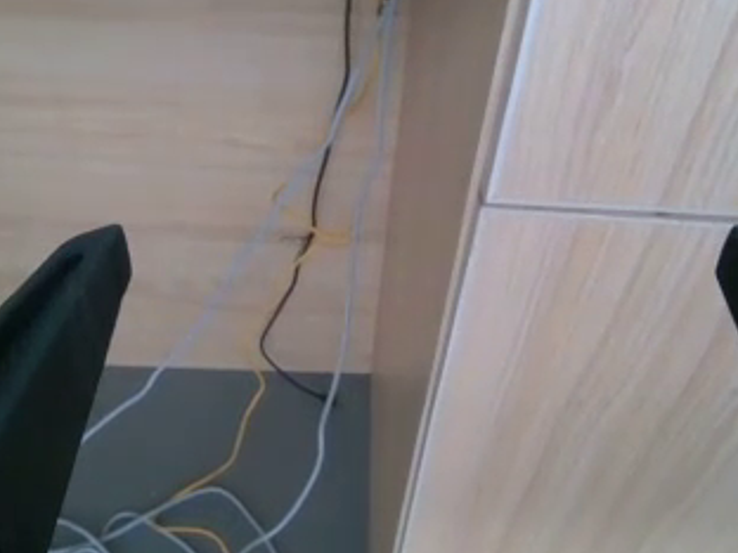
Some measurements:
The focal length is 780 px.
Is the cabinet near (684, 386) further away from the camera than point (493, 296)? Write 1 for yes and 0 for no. 1
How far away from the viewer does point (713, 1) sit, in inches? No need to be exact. 11 in, roughly.
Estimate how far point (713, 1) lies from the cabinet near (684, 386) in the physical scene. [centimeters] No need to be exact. Looks like 26 cm.
